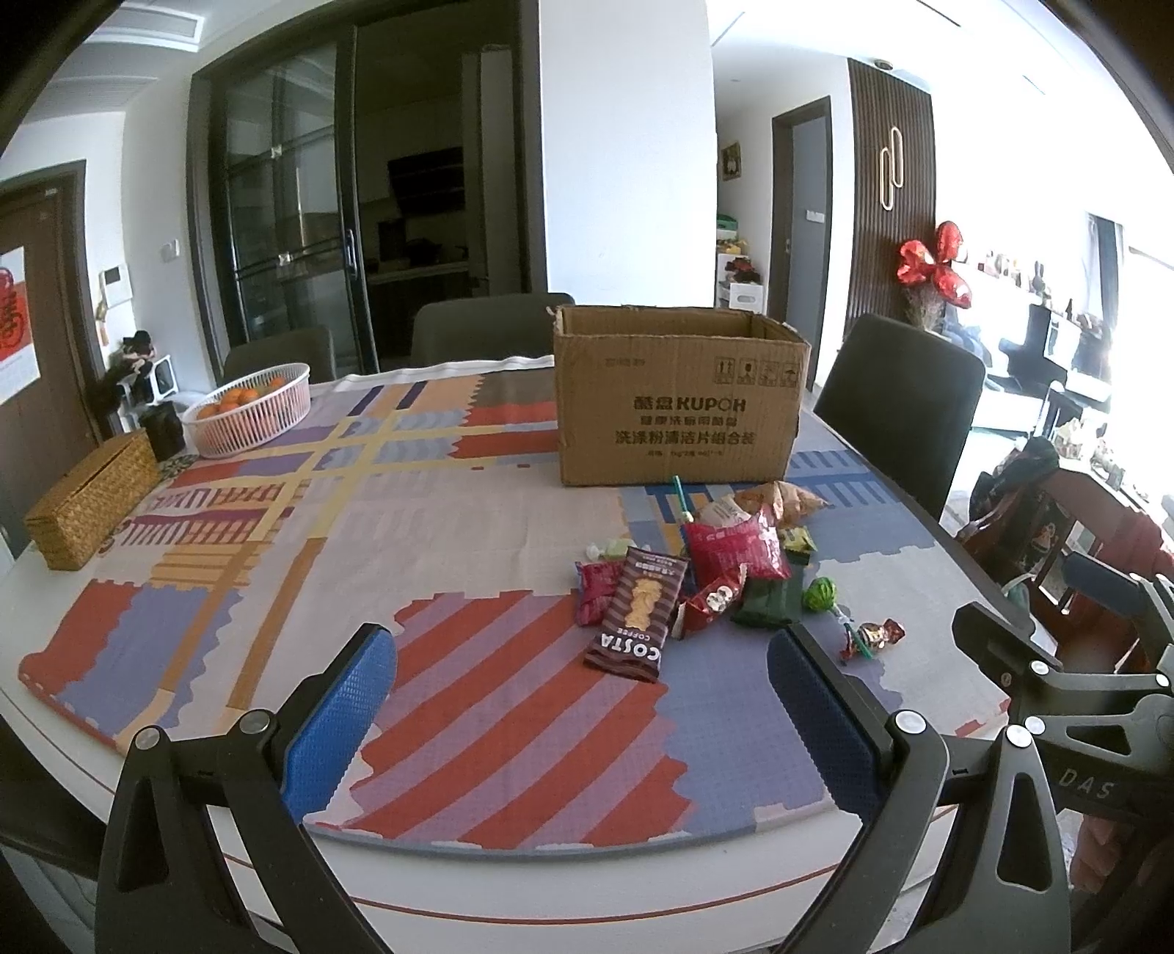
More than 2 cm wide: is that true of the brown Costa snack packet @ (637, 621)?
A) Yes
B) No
A
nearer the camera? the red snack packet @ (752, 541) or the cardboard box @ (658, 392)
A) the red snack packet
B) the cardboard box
A
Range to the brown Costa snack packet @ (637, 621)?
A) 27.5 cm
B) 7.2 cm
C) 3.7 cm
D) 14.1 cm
A
